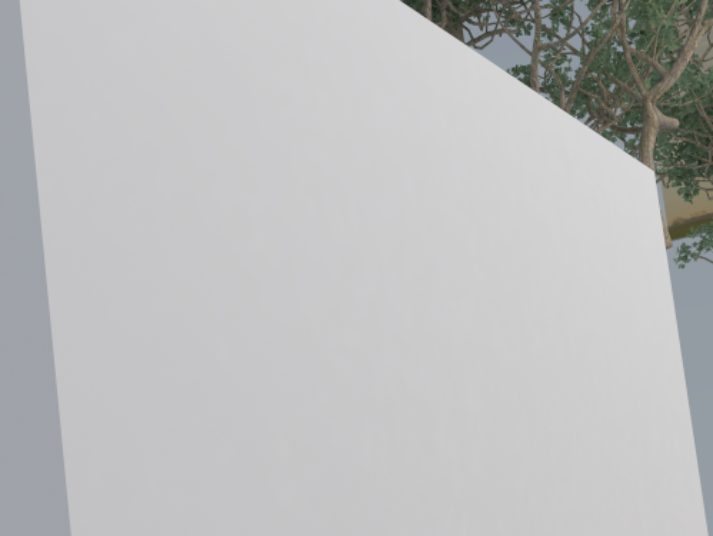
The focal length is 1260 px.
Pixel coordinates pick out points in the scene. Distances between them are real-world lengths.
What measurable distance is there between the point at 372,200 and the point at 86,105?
111cm

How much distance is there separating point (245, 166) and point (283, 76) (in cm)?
34

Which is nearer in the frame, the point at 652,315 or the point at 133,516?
the point at 133,516

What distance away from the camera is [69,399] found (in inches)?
83.9

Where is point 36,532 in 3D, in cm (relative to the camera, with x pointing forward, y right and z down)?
(210, -54, 45)

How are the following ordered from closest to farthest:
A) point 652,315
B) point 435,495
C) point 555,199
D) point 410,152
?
point 435,495 < point 410,152 < point 555,199 < point 652,315

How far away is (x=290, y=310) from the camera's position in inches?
112

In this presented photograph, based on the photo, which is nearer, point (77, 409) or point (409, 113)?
point (77, 409)

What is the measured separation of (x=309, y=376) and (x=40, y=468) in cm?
86

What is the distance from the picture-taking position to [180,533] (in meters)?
2.32

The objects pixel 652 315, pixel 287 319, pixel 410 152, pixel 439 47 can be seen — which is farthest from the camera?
pixel 652 315

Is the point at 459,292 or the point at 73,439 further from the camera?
the point at 459,292

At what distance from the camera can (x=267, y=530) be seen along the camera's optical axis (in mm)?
2572

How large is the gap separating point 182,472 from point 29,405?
1.16 feet

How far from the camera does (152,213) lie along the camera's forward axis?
246 cm

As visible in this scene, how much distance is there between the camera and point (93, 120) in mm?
2360

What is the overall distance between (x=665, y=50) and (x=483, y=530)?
31.2ft

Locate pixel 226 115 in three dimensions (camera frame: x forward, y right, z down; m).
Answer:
(2.77, -0.28, -0.33)

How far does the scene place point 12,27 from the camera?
225cm

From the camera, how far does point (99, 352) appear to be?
2228 millimetres

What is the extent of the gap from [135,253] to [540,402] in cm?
206

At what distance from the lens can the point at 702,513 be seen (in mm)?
5629

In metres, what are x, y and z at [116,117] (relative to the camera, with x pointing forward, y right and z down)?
(2.42, -0.45, -0.28)
